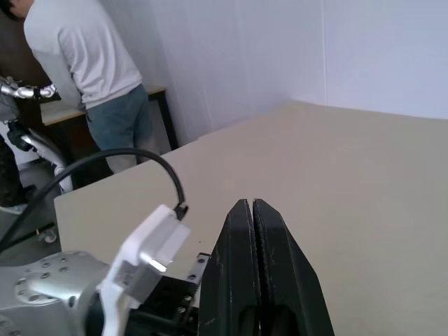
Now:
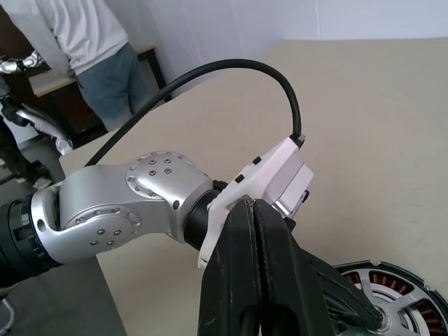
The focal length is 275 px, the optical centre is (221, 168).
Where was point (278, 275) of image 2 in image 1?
on the gripper
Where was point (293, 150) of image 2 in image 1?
moved
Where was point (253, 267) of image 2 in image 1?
on the gripper
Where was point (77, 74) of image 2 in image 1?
[87, 108]
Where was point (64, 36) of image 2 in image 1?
[80, 73]
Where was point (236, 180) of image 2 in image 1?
moved
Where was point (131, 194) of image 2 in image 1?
moved
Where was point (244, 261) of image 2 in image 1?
on the gripper
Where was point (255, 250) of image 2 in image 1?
on the gripper
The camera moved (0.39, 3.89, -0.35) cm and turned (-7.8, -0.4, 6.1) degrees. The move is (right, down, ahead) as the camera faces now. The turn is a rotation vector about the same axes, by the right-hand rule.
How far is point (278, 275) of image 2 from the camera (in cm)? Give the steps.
Same point in image 1: it moves with the camera, so can't triangulate
Depth by eye ~ 6.5 cm
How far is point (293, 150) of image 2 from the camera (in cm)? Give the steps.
Same point in image 1: it moved, so can't triangulate
Depth by eye ~ 14.7 cm
